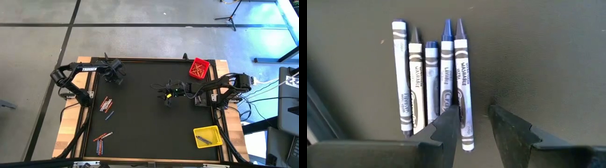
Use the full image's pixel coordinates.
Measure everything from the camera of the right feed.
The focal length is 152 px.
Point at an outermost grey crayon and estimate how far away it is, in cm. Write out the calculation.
Pixel: (463, 84)
Opposite edges: (459, 19), (468, 150)
Apparent size = √((468 − 459)² + (150 − 19)²) = 131 px
Real size ≈ 9.2 cm
Depth = focal length × real size ÷ apparent size = 152 × 9.2 ÷ 131 = 10.7 cm
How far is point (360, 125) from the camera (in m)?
0.128
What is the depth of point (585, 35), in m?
0.086
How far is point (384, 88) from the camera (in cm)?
11.6
